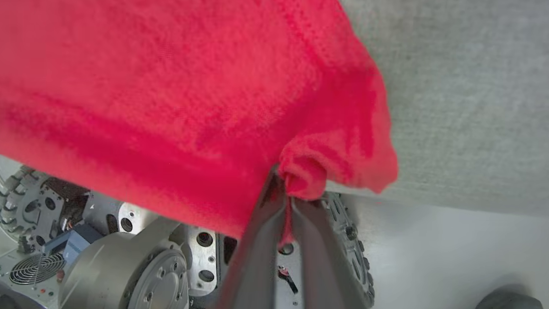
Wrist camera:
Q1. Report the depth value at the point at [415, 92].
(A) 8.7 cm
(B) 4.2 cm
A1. A

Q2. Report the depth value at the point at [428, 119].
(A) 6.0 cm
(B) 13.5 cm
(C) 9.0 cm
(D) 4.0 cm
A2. C

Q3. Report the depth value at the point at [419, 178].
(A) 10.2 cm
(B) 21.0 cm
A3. A

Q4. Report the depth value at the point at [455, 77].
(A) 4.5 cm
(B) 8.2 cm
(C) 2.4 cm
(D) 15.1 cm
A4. B

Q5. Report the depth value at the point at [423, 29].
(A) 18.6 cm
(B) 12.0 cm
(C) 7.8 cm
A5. C

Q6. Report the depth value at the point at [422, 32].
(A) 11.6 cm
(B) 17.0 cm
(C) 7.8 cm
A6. C

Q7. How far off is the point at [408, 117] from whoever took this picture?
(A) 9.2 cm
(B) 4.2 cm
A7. A

